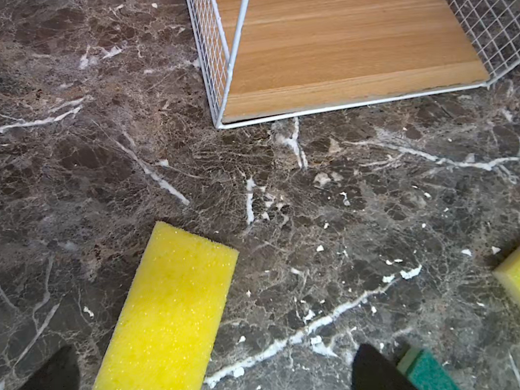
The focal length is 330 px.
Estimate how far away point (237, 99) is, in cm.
30.8
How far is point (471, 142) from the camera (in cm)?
33.3
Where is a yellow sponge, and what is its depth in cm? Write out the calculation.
Pixel: (152, 373)
Endpoints: (123, 307), (213, 341)
Span in pixels = sqrt((213 - 123)**2 + (341 - 307)**2) = 96 px
Physical span ~ 6.7 cm
Depth = focal length * physical span / span in pixels = 330 * 6.7 / 96 = 23.0 cm
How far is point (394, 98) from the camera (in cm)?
33.9
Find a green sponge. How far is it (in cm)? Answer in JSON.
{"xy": [419, 366], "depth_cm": 23.7}
